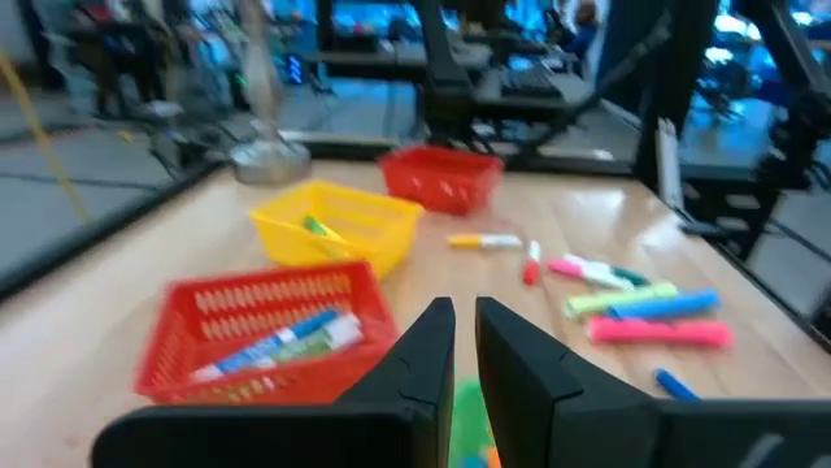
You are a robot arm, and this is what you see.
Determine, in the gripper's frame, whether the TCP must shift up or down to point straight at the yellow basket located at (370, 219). Down.
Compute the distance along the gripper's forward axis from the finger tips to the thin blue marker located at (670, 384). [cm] 16.0 cm.
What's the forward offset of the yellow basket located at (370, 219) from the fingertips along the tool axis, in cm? 37.4 cm.
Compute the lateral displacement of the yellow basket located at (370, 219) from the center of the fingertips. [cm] 6.8 cm to the left.
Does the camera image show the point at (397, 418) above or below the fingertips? Below.
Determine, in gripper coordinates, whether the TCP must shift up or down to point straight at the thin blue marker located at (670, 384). Down.
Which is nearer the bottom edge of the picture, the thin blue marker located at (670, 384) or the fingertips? The thin blue marker located at (670, 384).
